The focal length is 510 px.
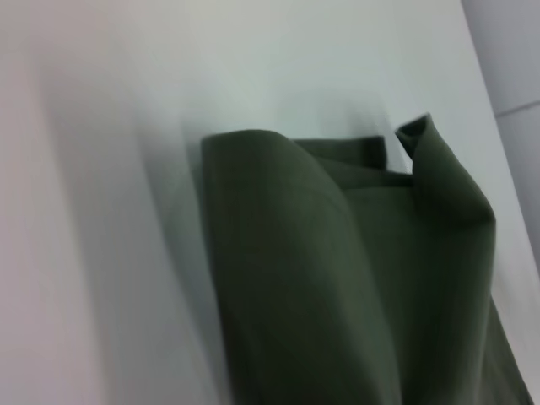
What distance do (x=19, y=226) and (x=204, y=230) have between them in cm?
7.9

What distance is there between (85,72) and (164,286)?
0.087m

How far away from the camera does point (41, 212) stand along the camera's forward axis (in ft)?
0.556

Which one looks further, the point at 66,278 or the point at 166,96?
the point at 166,96

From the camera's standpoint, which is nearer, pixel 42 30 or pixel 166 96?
pixel 42 30

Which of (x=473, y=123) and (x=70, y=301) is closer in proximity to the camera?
(x=70, y=301)

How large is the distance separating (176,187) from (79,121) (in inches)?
1.86

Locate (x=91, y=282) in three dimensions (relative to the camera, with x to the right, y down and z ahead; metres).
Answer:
(-0.059, 0.026, 0.177)

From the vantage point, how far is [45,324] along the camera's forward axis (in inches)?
6.36

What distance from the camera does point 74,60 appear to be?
194mm

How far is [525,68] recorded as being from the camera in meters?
0.641

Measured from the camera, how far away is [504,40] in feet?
2.131

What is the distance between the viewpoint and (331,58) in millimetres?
352

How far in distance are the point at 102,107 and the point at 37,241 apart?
0.060 m

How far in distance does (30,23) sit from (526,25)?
0.623 metres

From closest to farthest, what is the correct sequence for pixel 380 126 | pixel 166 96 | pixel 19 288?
pixel 19 288, pixel 166 96, pixel 380 126

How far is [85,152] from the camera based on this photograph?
18.8 cm

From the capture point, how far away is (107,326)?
17.7cm

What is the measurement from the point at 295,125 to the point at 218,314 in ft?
0.423

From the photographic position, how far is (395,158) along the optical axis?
393 millimetres

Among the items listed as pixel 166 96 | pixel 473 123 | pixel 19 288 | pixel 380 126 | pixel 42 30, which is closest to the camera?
pixel 19 288

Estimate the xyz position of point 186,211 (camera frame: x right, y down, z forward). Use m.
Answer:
(-0.033, 0.002, 0.218)

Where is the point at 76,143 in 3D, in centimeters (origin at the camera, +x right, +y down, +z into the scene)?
(-6.7, -2.2, 18.6)
